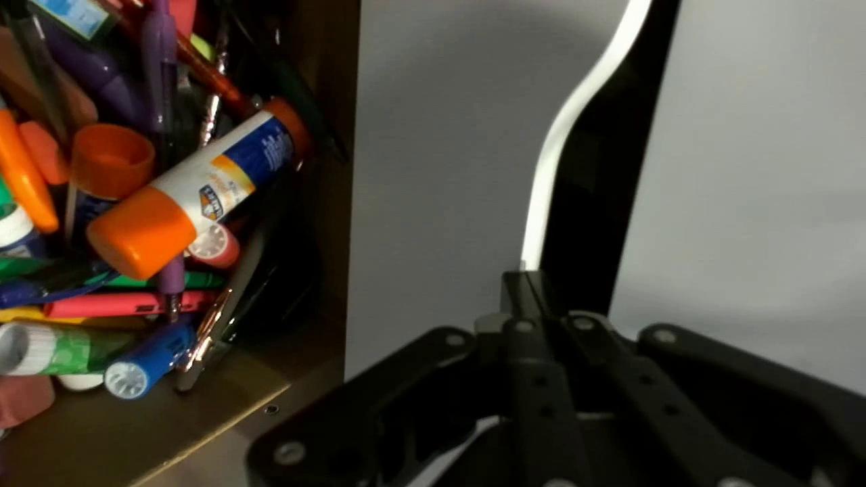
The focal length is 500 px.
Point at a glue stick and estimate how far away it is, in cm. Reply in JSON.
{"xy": [145, 230], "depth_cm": 18.2}
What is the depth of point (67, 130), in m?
0.192
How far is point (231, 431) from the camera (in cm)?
23.5
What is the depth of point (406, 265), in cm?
20.5
